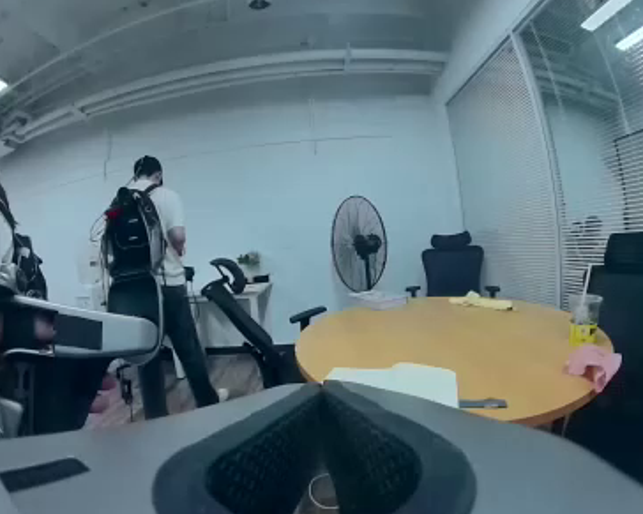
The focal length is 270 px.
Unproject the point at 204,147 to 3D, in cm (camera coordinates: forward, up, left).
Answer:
(264.1, 118.6, 128.0)

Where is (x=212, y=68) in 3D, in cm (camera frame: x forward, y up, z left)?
(206.8, 175.5, 101.9)

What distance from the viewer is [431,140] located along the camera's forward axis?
100.02 inches

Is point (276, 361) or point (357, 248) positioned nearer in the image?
point (276, 361)

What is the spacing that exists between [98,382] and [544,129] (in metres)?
2.017

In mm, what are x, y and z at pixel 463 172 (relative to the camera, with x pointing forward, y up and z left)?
(2233, 784, -1321)

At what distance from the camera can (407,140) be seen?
2568mm

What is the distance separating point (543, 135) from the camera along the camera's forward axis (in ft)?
4.021

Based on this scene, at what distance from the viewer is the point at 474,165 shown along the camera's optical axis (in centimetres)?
204.9

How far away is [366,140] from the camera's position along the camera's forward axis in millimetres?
2598

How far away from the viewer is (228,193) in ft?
8.647

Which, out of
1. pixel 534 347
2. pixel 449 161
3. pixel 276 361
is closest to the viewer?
pixel 534 347

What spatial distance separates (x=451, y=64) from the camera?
6.674 feet

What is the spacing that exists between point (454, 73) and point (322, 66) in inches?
49.39

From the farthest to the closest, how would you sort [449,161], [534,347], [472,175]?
[449,161] → [472,175] → [534,347]

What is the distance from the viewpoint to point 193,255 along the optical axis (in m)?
2.633

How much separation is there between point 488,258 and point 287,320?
1.935m

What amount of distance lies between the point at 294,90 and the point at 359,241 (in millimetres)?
1868

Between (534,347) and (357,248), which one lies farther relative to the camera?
(357,248)

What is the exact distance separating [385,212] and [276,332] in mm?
1631

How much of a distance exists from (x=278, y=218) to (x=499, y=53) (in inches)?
92.72

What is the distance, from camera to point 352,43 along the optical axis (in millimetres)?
2359
